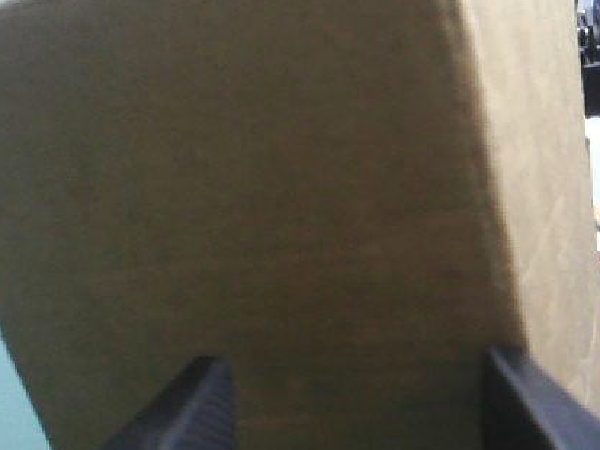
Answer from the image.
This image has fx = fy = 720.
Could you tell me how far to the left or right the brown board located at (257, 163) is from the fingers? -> Left by 1.6 cm.
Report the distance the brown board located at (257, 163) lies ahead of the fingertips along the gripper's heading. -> Around 0.7 cm.
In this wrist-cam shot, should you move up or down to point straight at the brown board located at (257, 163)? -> Up.
